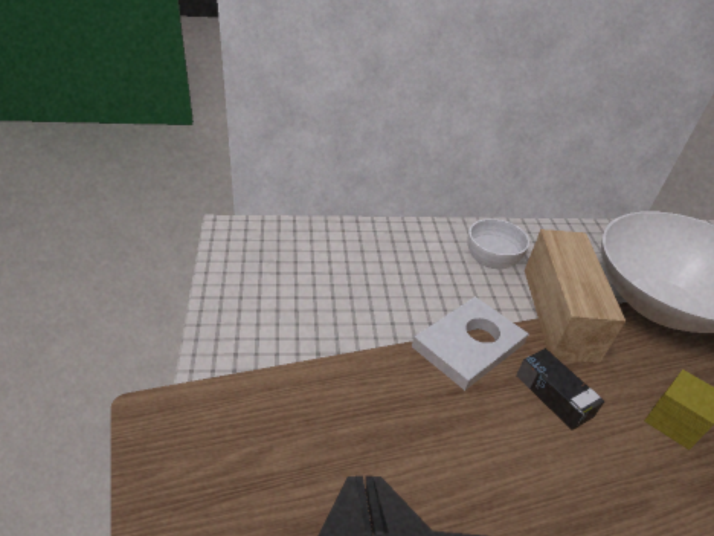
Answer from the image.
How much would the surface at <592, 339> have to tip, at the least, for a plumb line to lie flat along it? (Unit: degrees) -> 0°
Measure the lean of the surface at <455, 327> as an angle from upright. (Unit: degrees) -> 90°
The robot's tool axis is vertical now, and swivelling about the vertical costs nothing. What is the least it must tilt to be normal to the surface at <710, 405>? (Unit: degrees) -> 0°
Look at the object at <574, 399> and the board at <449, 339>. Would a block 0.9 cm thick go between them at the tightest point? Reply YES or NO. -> YES
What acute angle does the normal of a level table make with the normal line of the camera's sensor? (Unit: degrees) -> 50°
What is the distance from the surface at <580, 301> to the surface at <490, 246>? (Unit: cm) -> 12.0 cm
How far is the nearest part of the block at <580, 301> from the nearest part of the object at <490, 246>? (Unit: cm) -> 0.5 cm
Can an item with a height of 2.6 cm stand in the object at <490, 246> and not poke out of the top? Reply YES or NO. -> NO
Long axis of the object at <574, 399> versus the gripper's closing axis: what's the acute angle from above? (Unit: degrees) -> 59°
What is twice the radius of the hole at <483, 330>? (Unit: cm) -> 2.5 cm
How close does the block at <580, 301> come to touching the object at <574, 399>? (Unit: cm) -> 1.3 cm
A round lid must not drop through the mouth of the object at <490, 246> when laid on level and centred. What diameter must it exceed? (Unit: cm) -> 4.8 cm
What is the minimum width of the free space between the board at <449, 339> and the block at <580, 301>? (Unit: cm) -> 1.6 cm
